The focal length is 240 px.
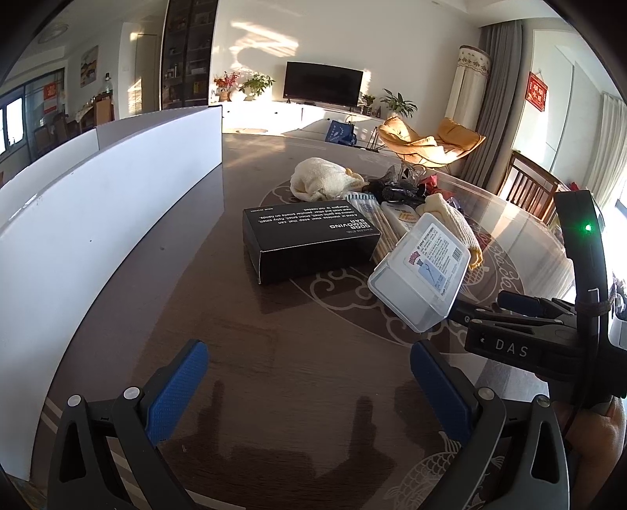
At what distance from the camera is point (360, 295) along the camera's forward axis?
17.7cm

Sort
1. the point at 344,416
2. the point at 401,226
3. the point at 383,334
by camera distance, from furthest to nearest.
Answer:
1. the point at 401,226
2. the point at 383,334
3. the point at 344,416

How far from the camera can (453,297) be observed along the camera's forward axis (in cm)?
14.1

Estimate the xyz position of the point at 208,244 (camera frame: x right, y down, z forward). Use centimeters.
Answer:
(-8.6, -2.4, 19.7)

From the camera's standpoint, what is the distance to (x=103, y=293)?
0.142 meters

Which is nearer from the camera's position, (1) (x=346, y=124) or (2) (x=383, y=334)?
(2) (x=383, y=334)

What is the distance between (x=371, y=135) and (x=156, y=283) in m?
2.747

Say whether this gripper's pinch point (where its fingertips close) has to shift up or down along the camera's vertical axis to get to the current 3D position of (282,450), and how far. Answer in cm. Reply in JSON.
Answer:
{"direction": "down", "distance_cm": 5.4}

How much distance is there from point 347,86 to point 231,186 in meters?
2.714

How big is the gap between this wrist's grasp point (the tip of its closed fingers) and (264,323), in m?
0.033

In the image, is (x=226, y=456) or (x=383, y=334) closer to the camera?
(x=226, y=456)

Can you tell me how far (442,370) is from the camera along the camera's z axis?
2.91 inches

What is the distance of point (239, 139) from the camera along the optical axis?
1.519ft

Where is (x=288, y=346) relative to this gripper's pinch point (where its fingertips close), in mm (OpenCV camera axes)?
(-11, 10, 10)

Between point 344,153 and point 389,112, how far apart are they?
245.1cm

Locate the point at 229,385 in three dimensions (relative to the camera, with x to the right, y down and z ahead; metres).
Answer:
(-0.043, 0.062, 0.118)

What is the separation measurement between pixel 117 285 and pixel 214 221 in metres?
0.113

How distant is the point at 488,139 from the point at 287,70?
90.04 inches

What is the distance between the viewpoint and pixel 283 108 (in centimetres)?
222.4

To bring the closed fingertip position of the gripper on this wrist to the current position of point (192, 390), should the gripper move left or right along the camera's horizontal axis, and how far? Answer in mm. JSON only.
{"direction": "left", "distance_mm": 48}

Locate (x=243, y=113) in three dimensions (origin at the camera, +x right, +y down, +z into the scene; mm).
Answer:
(-743, -1838, 2285)

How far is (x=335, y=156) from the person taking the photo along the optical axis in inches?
16.84

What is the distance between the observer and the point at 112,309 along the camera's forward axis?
13.5cm

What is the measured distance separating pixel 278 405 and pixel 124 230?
0.601 feet

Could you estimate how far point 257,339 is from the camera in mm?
141

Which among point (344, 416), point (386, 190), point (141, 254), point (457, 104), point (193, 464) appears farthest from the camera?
point (457, 104)

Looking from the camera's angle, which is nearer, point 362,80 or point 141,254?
point 141,254
